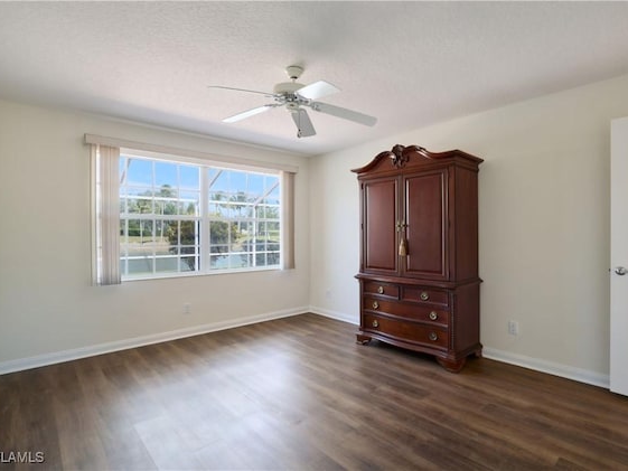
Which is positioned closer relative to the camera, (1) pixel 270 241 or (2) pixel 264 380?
(2) pixel 264 380

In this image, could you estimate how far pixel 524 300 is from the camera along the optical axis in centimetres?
308

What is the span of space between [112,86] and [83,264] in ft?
5.79

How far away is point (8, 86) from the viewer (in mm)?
2848

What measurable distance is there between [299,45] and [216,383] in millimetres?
2592

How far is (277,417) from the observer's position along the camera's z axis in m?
2.31

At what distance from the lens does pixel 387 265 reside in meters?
3.56

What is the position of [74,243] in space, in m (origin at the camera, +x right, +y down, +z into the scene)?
(-2.34, 0.08, 3.46)

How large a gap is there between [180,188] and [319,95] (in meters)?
2.67

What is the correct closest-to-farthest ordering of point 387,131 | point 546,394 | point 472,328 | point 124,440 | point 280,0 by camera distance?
1. point 280,0
2. point 124,440
3. point 546,394
4. point 472,328
5. point 387,131

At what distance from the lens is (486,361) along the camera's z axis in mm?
3204

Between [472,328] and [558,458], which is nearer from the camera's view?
[558,458]

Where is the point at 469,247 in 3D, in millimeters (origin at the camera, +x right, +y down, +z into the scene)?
(1494, 118, 3248)

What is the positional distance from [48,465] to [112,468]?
35cm

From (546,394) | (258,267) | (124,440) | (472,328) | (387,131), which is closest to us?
(124,440)

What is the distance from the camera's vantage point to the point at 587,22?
1.89 m

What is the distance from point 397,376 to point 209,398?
152 centimetres

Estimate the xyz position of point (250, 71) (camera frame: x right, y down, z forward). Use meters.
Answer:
(-0.46, -1.19, 2.51)

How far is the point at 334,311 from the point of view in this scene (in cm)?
497

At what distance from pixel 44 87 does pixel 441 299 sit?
3806 mm

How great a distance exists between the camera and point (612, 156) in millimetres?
2451

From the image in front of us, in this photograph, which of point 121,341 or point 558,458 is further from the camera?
point 121,341

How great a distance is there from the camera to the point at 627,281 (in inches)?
94.3
